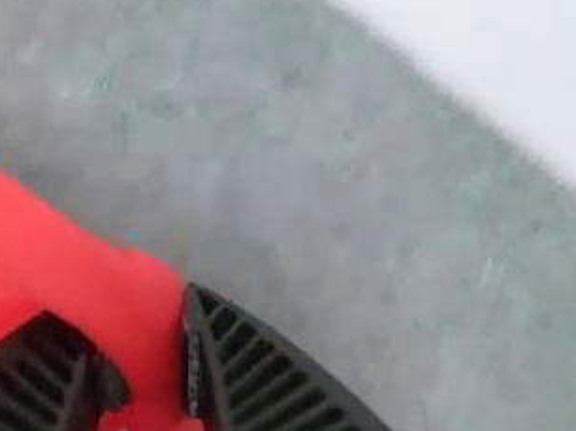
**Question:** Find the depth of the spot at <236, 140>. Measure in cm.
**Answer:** 31.3

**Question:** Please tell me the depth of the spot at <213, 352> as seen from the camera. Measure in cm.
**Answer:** 11.2

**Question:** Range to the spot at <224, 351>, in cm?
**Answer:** 11.5

